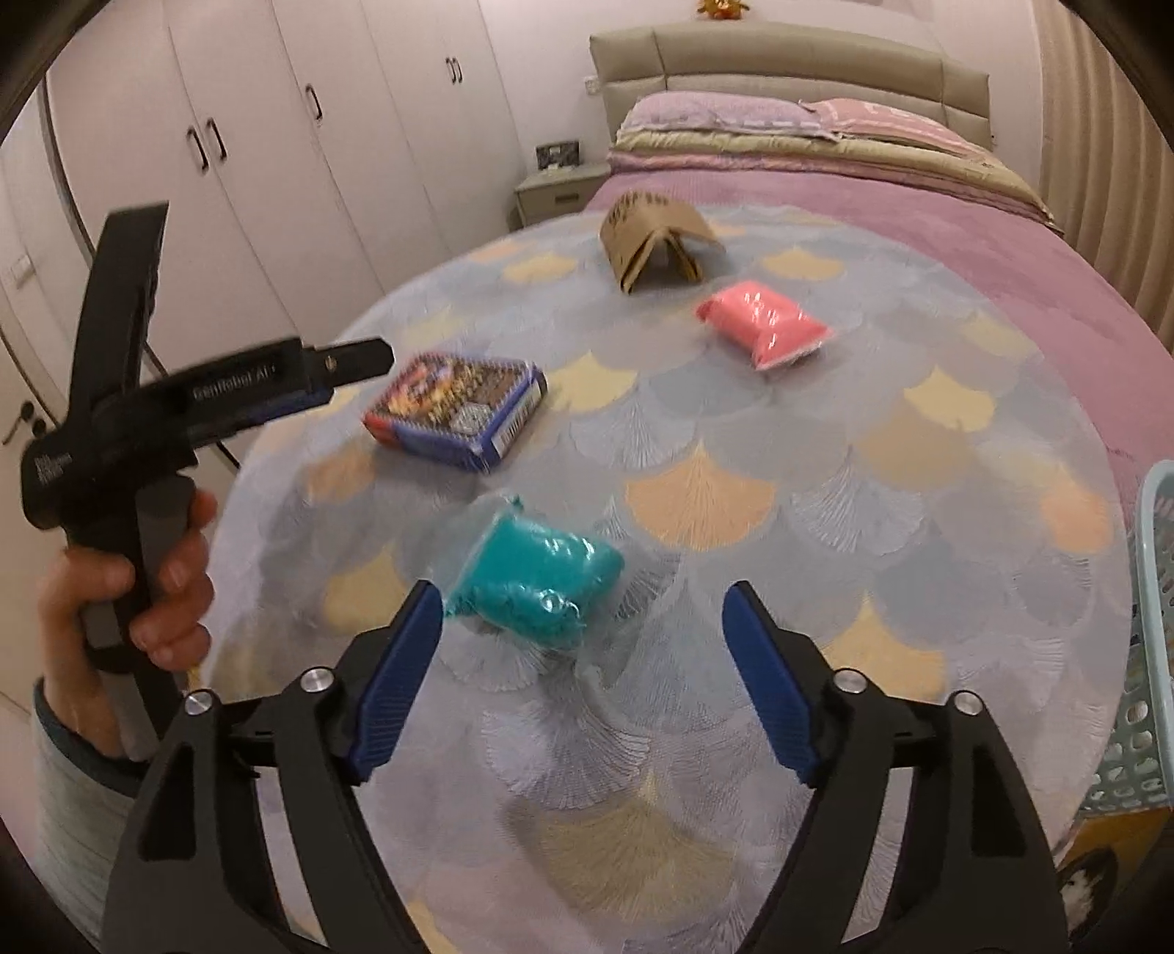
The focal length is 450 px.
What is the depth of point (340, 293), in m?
1.07
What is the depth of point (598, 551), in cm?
14.4
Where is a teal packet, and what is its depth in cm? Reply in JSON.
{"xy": [540, 584], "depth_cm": 13.9}
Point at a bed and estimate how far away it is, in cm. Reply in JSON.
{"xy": [918, 184], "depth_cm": 94.9}
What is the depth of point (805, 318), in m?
0.20
